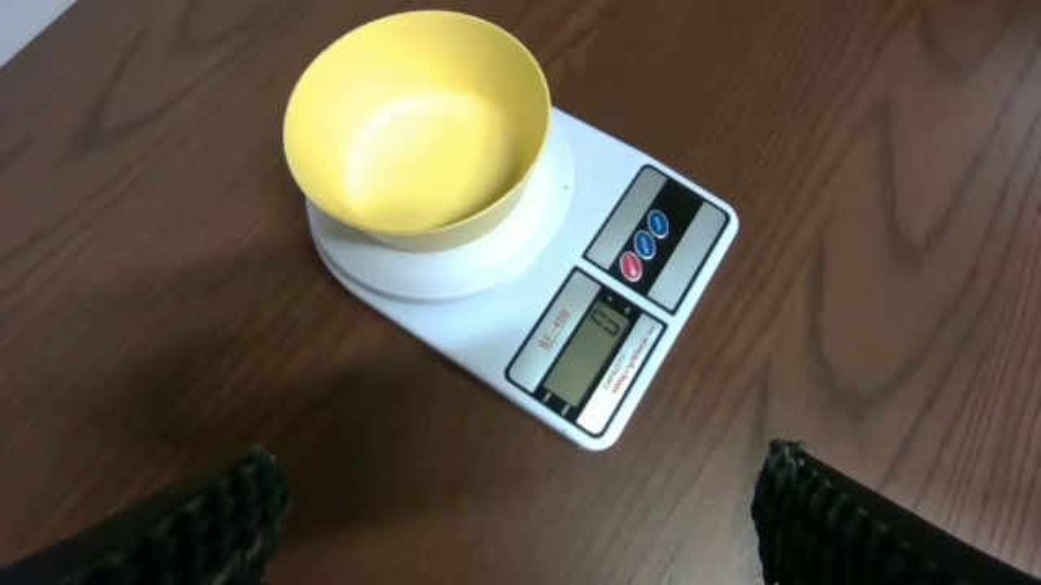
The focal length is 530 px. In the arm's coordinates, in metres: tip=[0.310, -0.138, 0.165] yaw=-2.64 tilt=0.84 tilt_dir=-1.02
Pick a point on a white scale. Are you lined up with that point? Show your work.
White scale: pixel (550, 306)
Where the gripper would land if lowered straight down: (543, 497)
Gap right in the image ≈ 0.005 m
Gap up in the image ≈ 0.088 m
Image right, in the arm's axes = (cos(yaw), sin(yaw)) = (cos(-2.64), sin(-2.64)) = (-0.877, -0.481)
Image up, in the arm's axes = (-sin(yaw), cos(yaw)) = (0.481, -0.877)
Move = gap right × image right + gap up × image up = 0.005 × (-0.877, -0.481) + 0.088 × (0.481, -0.877) = (0.038, -0.080) m
Goal = tip + move = (0.310, -0.138) + (0.038, -0.080) = (0.348, -0.218) m
Length of the move = √(0.038² + (-0.080)²) = 0.089 m
Lined up (within 0.02 m)? 0.089 ≥ 0.02, so no
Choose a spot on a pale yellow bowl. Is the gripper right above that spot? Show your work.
Pale yellow bowl: pixel (420, 112)
Where the gripper would land if lowered straight down: (543, 497)
Gap right in the image ≈ -0.061 m
Gap up in the image ≈ 0.188 m
Image right, in the arm's axes = (cos(yaw), sin(yaw)) = (cos(-2.64), sin(-2.64)) = (-0.877, -0.481)
Image up, in the arm's axes = (-sin(yaw), cos(yaw)) = (0.481, -0.877)
Move = gap right × image right + gap up × image up = -0.061 × (-0.877, -0.481) + 0.188 × (0.481, -0.877) = (0.144, -0.136) m
Goal = tip + move = (0.310, -0.138) + (0.144, -0.136) = (0.454, -0.274) m
Length of the move = √(0.144² + (-0.136)²) = 0.198 m
Lined up (within 0.02 m)? 0.198 ≥ 0.02, so no
